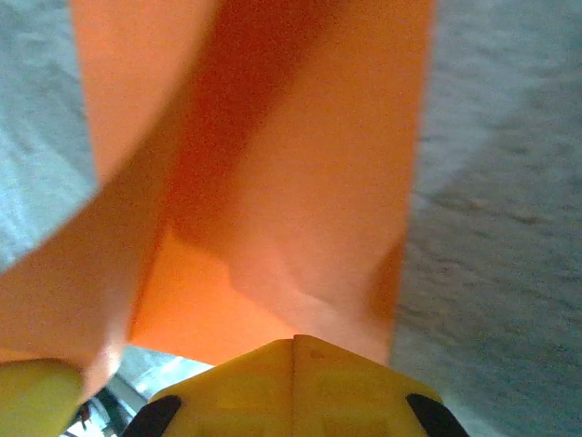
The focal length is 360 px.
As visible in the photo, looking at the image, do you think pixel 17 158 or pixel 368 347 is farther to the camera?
pixel 17 158

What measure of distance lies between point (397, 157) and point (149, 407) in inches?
2.40

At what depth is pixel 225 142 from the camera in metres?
0.090

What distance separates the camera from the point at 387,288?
0.077m

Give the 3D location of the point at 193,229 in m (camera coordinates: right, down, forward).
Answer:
(-0.031, 0.003, 0.114)

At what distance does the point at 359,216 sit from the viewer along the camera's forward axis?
74 millimetres

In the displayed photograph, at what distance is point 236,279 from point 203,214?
0.022m

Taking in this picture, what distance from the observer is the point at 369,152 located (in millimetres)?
68

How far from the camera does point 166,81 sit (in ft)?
0.320

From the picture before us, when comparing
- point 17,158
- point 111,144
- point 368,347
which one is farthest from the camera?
point 17,158

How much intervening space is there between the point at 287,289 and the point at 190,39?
0.067 m

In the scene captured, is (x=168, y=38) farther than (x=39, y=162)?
No

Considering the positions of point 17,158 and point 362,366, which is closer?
point 362,366

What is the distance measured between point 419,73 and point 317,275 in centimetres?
5.0

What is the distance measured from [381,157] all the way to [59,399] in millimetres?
77

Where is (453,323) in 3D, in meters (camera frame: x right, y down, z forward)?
(0.032, 0.021, 0.071)

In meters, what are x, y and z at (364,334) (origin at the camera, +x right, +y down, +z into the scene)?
(0.018, 0.028, 0.087)

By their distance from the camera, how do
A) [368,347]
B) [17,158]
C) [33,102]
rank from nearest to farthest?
[368,347], [33,102], [17,158]

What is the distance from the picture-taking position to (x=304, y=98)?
7.2cm

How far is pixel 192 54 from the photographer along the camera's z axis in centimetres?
8.8

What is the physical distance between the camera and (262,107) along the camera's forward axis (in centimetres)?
7.9

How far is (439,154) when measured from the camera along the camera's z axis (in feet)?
0.198

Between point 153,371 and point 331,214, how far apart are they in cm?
17.9
